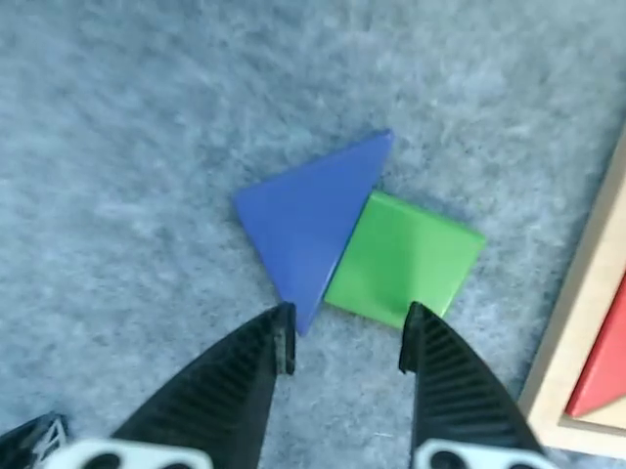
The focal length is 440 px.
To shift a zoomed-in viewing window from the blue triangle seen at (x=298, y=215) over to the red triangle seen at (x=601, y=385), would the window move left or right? right
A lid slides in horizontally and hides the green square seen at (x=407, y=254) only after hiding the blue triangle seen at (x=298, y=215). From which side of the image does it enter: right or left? left
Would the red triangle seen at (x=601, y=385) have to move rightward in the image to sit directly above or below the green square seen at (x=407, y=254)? no
